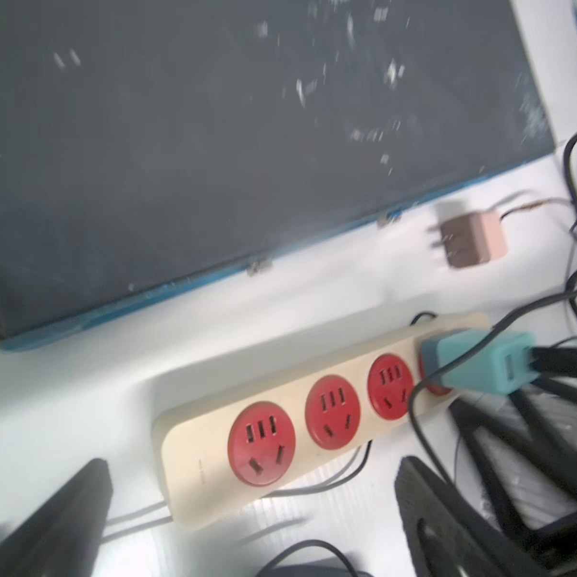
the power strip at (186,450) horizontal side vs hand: left
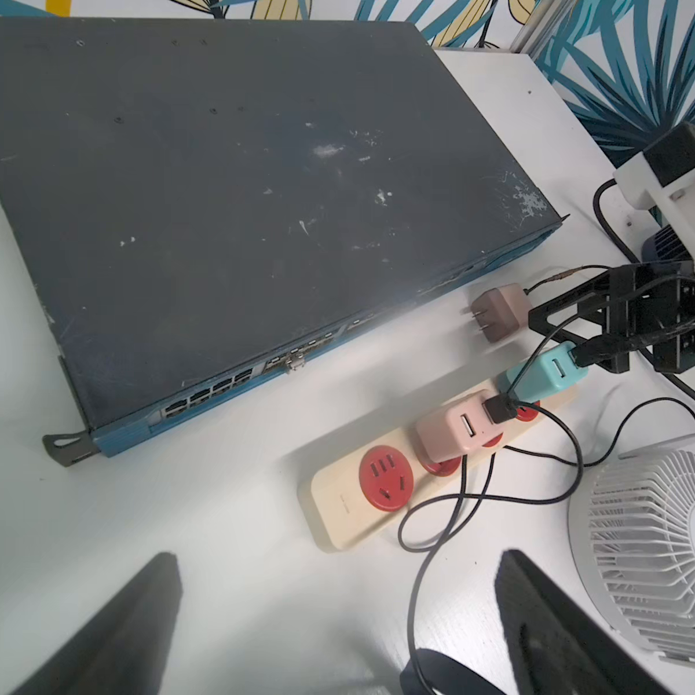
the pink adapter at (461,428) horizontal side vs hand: right
